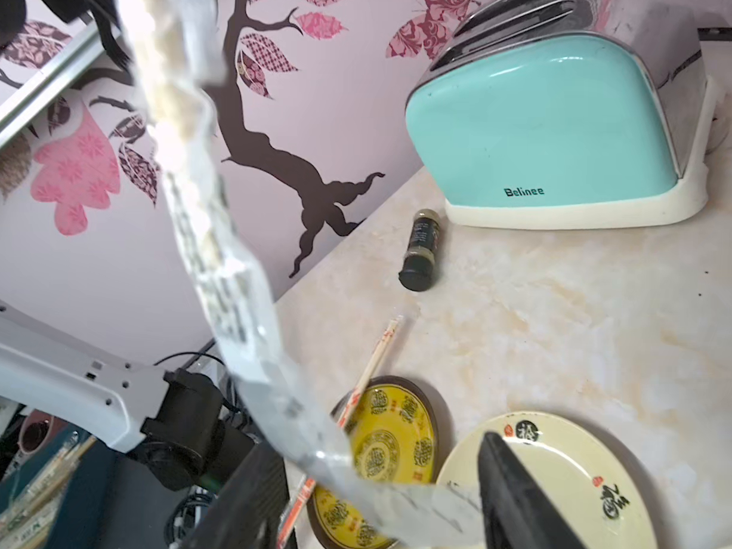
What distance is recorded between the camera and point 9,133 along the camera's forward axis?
1.700 feet

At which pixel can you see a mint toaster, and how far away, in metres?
(550,136), 0.347 metres

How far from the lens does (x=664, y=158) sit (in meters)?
0.32

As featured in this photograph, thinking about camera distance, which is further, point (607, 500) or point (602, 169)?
point (602, 169)

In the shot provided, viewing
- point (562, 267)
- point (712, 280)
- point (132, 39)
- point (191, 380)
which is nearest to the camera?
point (132, 39)

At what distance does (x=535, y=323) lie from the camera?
0.39 metres

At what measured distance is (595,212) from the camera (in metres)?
0.38

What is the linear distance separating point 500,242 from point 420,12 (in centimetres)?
40.7

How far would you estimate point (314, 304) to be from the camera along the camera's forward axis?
64.6 centimetres

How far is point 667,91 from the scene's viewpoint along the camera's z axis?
1.006 feet

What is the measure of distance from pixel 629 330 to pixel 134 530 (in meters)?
0.63

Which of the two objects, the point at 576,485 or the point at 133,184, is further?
the point at 133,184

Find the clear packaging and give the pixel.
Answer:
(247, 322)

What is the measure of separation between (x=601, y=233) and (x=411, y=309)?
0.23 meters

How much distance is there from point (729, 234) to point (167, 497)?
68.9 centimetres

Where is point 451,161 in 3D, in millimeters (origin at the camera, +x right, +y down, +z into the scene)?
(99, -123, 450)

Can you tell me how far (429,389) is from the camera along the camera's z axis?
42.6 cm

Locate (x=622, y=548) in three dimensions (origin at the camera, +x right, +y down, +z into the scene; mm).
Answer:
(161, 158, 263)

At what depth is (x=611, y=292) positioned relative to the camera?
365mm
